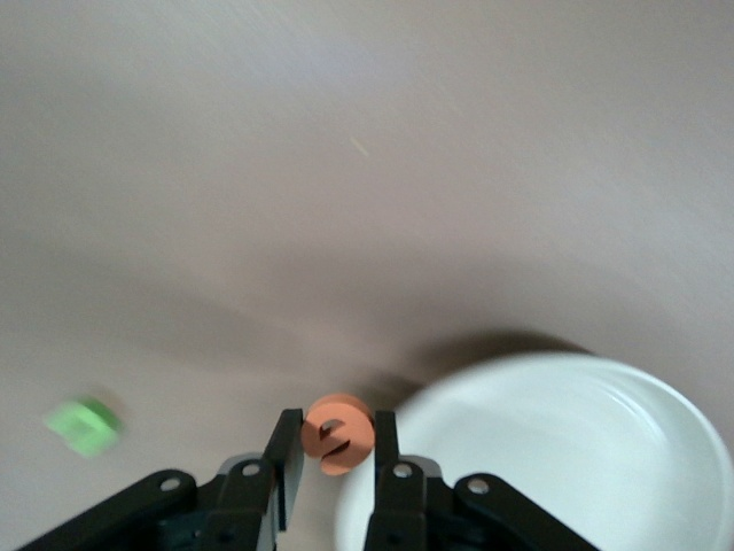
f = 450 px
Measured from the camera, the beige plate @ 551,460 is 24 centimeters away.
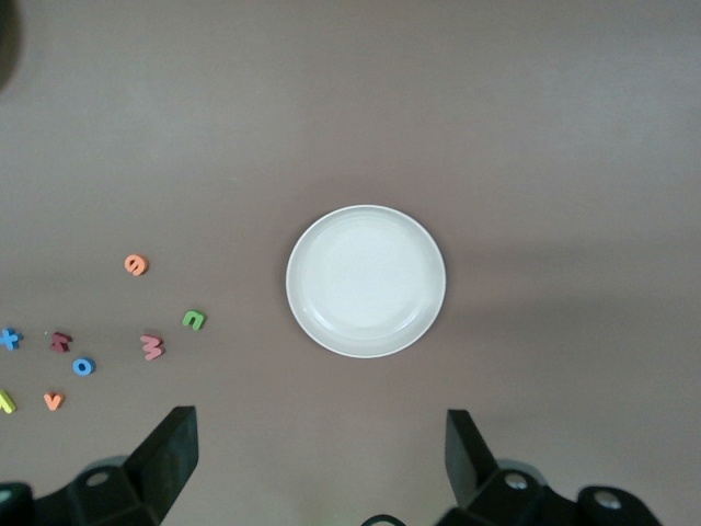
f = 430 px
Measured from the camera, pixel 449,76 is 50 centimeters away.
